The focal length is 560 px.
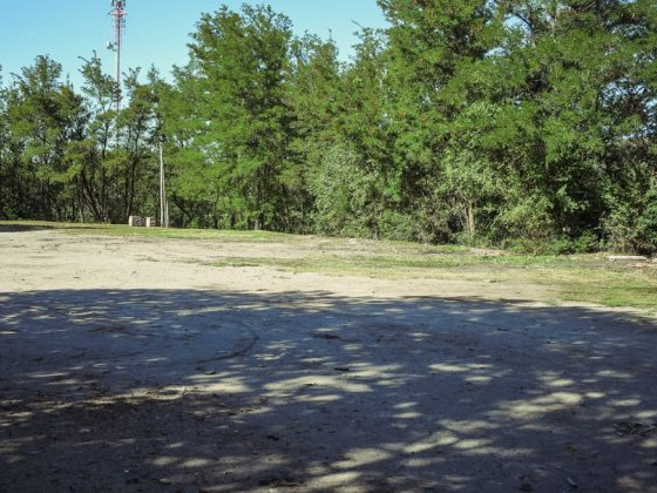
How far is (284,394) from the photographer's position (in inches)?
159

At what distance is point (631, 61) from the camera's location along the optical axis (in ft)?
54.5

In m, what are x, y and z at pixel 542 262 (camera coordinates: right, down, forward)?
(5.52, 0.41, 14.91)

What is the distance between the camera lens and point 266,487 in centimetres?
271

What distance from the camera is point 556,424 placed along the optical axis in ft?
11.9

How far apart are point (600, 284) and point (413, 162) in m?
13.7

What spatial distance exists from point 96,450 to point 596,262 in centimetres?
1435

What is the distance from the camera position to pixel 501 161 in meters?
18.7

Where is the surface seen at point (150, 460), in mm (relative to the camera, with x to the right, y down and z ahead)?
(-951, 1145, 2925)

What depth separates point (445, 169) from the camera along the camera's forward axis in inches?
833

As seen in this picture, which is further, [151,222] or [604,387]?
[151,222]

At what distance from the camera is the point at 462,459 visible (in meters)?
3.08

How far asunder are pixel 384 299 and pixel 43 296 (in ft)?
16.4

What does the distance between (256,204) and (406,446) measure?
32.9m

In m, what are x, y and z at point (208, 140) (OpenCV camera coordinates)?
(-7.03, -6.20, 32.17)

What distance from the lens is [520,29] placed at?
2008 centimetres

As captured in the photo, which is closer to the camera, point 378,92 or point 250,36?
point 378,92

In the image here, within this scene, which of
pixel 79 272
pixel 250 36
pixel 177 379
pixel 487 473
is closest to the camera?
pixel 487 473

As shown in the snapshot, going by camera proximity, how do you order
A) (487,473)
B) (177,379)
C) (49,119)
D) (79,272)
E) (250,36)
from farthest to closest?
(49,119), (250,36), (79,272), (177,379), (487,473)

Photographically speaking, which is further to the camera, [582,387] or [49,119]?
[49,119]

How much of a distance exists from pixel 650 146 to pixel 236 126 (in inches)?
821

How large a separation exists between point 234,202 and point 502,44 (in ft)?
61.9

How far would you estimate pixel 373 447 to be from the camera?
320 centimetres
